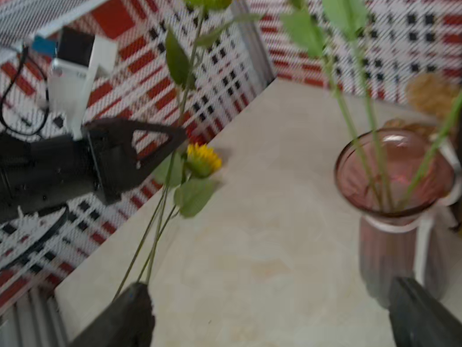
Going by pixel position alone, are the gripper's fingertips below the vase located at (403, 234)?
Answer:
Yes.
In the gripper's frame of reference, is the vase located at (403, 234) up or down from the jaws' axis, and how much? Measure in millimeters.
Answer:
The TCP, moving up or down in the tool frame to center on the vase located at (403, 234), needs to go 123 mm down.
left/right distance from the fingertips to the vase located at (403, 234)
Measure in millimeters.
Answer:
With respect to the gripper tips, the lateral displacement of the vase located at (403, 234) is 129 mm to the right.
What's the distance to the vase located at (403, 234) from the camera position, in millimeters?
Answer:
In this image, the depth of the vase located at (403, 234) is roughly 289 mm.
